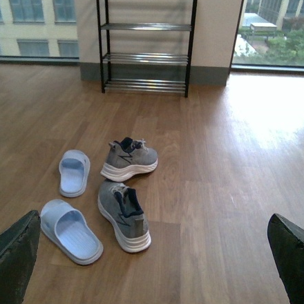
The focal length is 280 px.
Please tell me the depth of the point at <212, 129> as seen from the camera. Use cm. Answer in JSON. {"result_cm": 126.4}
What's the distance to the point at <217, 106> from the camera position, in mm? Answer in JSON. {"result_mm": 1503}
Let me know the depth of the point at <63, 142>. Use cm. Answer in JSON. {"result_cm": 110.3}
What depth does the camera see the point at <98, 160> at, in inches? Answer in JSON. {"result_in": 39.4}
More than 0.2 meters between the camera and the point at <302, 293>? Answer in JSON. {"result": false}
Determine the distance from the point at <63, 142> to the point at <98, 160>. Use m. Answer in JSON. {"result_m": 0.205}
